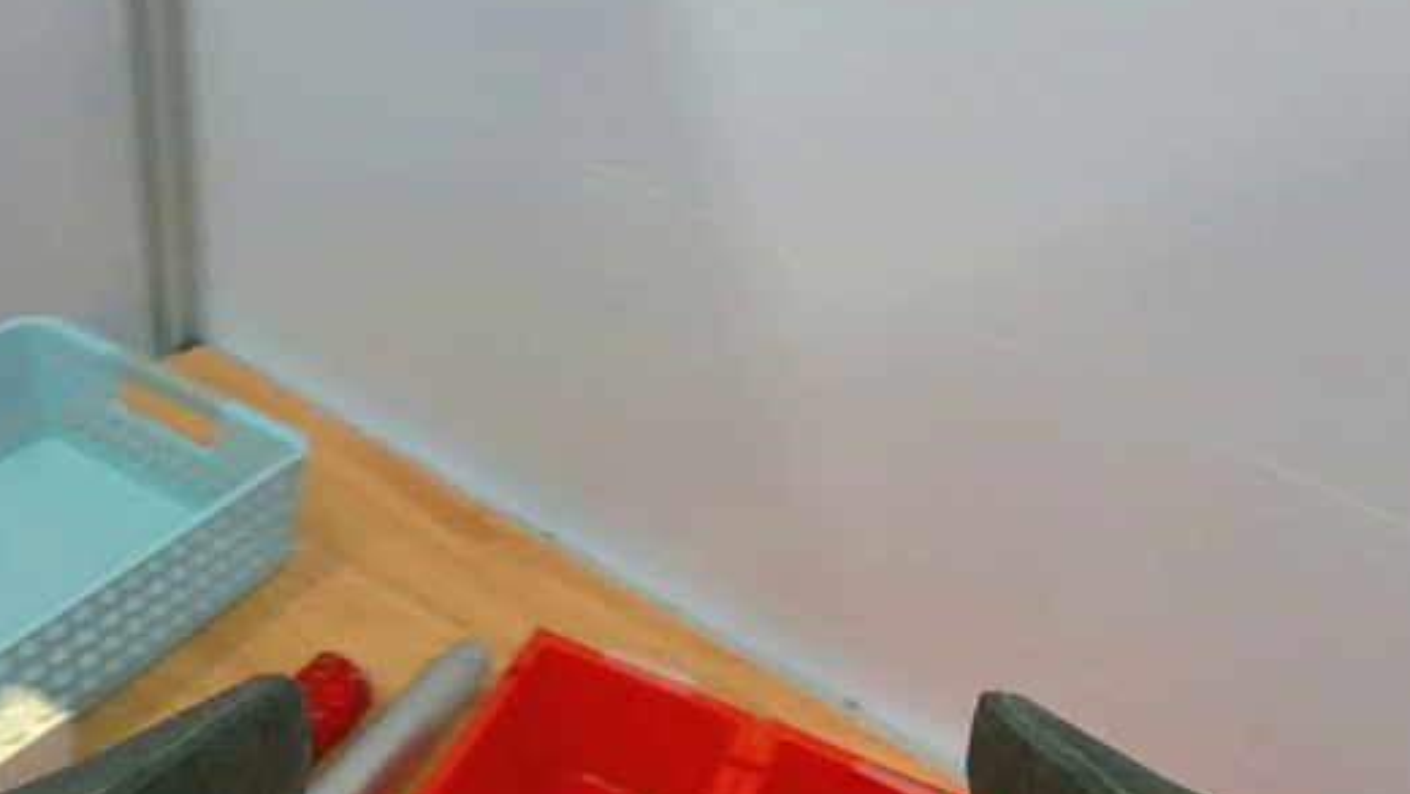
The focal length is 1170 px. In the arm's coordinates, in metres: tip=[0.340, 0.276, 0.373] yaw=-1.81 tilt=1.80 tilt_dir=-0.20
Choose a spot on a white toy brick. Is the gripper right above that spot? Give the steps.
White toy brick: at (9, 741)
Going straight down, the gripper lands: below the image
Gap right in the image ~ -0.226 m
Gap up in the image ~ 0.231 m
Image right, in the arm's axes = (cos(yaw), sin(yaw)) = (cos(-1.81), sin(-1.81)) = (-0.237, -0.972)
Image up, in the arm's axes = (-sin(yaw), cos(yaw)) = (0.972, -0.237)
Move = gap right * image right + gap up * image up = -0.226 * (-0.237, -0.972) + 0.231 * (0.972, -0.237) = (0.278, 0.165) m
New position = tip + move = (0.340, 0.276) + (0.278, 0.165) = (0.618, 0.441) m
Distance to move = sqrt(0.278**2 + 0.165**2) = 0.323 m
Lined up (within 0.02 m)? 0.323 >= 0.02, so no
